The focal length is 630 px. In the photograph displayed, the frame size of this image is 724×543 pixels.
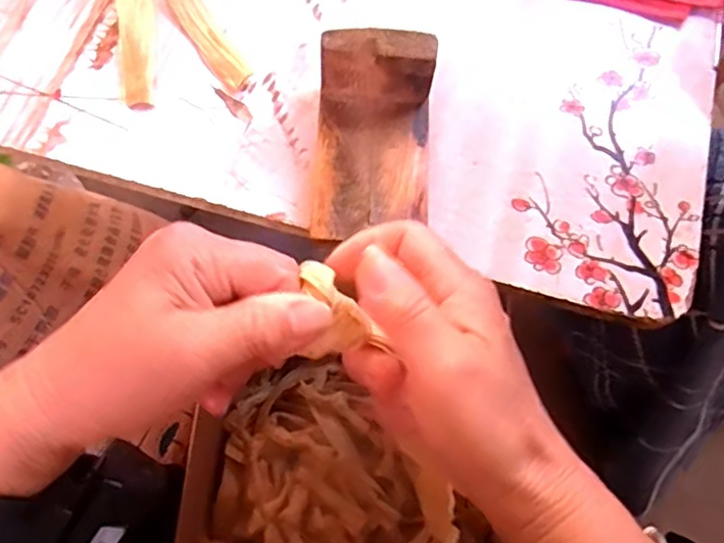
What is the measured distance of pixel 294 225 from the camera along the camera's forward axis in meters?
0.35

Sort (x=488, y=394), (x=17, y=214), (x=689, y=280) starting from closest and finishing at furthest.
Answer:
(x=488, y=394) → (x=689, y=280) → (x=17, y=214)

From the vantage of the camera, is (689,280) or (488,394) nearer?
(488,394)

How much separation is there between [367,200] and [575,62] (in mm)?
171

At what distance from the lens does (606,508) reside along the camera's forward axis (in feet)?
0.76

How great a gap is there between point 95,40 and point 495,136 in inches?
10.04

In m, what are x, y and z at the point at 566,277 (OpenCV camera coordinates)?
(0.111, 0.003, 0.342)

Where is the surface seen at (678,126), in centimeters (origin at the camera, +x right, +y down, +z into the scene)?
(19.1, -8.8, 37.5)

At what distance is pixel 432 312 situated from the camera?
0.754ft

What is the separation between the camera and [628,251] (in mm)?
348

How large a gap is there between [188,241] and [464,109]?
0.20 metres

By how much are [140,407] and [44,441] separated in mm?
37

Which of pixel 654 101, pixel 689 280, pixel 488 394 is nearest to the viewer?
pixel 488 394

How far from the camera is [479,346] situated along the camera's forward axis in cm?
22.6

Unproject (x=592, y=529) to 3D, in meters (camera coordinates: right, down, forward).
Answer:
(0.081, 0.091, 0.226)

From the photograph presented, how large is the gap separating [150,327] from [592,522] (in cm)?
17.0

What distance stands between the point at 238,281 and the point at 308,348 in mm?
38

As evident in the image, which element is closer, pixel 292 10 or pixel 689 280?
pixel 689 280

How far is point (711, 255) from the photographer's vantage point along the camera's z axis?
405 mm

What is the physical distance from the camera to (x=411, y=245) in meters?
0.26

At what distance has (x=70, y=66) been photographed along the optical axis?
377 mm

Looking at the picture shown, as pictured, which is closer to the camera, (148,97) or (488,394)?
(488,394)

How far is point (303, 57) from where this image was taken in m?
0.38
